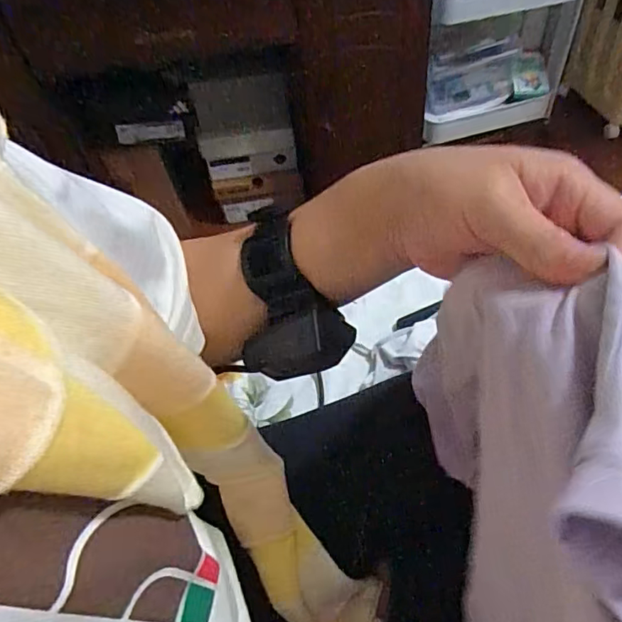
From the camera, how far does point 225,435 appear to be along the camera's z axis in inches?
13.25

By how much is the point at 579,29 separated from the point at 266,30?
889 millimetres

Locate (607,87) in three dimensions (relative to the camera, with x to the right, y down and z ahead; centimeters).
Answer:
(92.8, -68.1, 156.9)

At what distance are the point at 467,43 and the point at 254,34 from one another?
0.549 meters

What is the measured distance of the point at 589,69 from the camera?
1.569 metres

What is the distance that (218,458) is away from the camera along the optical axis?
37.7 centimetres

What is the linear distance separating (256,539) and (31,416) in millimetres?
273

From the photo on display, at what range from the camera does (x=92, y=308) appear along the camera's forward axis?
0.230 m

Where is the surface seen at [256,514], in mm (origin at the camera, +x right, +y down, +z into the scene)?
(-36, 153, 393)

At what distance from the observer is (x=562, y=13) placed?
142.2 cm

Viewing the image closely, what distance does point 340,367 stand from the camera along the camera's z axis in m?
0.634

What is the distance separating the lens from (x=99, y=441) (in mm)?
196

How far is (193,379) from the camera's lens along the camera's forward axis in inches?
11.16

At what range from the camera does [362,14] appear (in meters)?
1.230

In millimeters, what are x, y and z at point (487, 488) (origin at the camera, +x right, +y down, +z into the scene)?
(93, 93, 256)

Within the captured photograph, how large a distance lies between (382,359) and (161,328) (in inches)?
14.81

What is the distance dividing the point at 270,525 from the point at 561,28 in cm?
161.0
